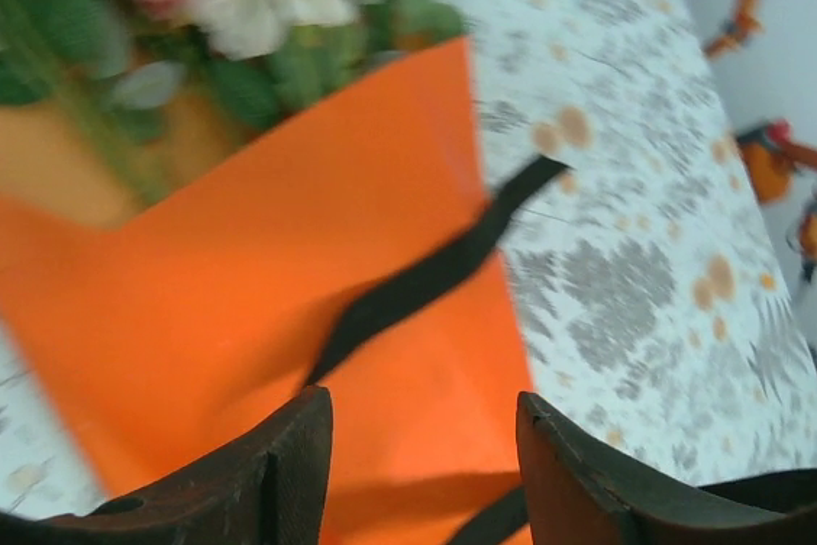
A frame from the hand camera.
Operator: If the jaws kept going straight ahead, would they pass within 1.7 inches of the paper at (249, 297)?
Robot: nope
Operator: Give me the depth of the paper at (249, 297). Measure in inches.
Robot: 10
